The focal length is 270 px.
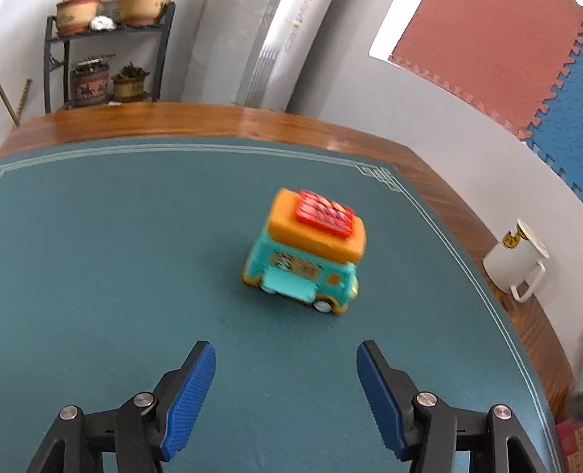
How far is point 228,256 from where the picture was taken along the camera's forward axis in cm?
21.6

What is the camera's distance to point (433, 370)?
19.3cm

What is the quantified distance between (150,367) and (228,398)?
5.1 cm

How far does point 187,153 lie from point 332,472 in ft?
1.15

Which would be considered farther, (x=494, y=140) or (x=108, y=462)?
(x=494, y=140)

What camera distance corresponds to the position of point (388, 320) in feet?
0.72

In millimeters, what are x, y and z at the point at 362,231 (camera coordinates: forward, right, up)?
(187, 49, 4)

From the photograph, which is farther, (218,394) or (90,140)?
(90,140)

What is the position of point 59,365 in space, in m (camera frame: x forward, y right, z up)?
(0.108, -0.142, -0.073)

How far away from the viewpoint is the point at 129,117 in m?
0.37

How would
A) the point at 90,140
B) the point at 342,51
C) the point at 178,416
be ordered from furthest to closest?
1. the point at 342,51
2. the point at 90,140
3. the point at 178,416

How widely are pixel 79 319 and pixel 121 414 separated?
0.394ft

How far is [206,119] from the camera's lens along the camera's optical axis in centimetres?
42.1

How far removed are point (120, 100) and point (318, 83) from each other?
0.94 m

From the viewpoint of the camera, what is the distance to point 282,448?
0.398ft

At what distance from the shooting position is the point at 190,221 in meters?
0.23

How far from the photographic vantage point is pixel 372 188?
40.1 centimetres

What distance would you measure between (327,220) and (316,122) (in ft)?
1.56

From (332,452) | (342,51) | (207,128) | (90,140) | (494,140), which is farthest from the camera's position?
(342,51)

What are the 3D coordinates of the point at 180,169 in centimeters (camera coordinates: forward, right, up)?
(28.8, -12.4, 7.9)

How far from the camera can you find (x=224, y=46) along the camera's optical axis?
3.090 ft

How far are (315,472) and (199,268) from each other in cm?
16.3

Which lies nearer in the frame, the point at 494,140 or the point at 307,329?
the point at 307,329
